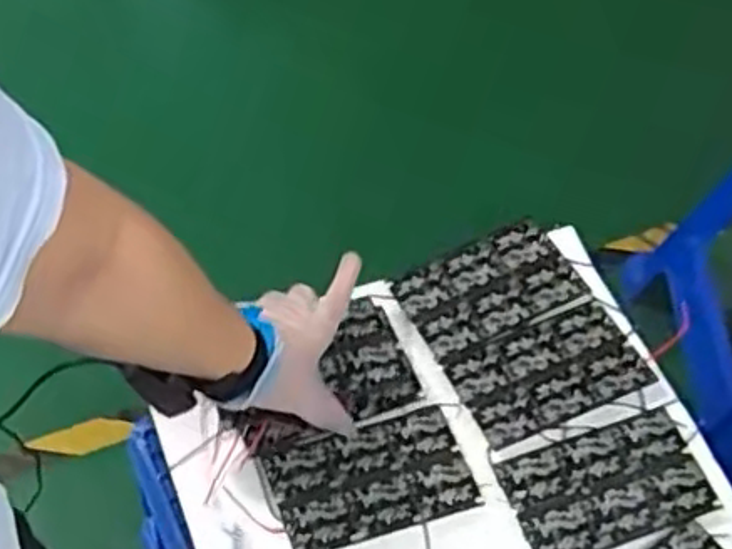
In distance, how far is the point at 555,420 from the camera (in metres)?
0.789

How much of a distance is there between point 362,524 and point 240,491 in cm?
10.5

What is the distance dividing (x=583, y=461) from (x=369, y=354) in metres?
0.189

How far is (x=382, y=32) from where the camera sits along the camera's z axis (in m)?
2.101

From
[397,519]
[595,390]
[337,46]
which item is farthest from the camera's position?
[337,46]

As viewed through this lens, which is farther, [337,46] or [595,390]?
[337,46]

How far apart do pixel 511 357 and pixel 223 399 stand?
27.5 centimetres

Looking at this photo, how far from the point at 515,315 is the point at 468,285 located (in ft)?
0.158

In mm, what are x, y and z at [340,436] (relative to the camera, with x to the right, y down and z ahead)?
(-20, 129, 750)

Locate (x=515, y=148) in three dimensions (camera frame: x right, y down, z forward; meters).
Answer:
(0.302, -0.256, 2.089)

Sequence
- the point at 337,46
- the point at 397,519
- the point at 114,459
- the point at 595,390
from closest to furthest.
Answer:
the point at 397,519
the point at 595,390
the point at 114,459
the point at 337,46

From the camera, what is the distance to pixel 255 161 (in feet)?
7.020

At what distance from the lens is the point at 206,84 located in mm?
2114

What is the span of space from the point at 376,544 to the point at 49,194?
462mm

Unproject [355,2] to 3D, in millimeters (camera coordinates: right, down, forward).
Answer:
(-29, -562, 2084)

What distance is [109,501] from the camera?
108.6 cm

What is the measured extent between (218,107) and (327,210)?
329 mm

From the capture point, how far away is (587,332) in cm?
83.7

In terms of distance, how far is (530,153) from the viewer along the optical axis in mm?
2076

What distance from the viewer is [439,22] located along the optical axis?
2094 mm

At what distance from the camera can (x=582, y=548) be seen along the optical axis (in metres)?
0.729

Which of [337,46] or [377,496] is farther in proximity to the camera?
[337,46]
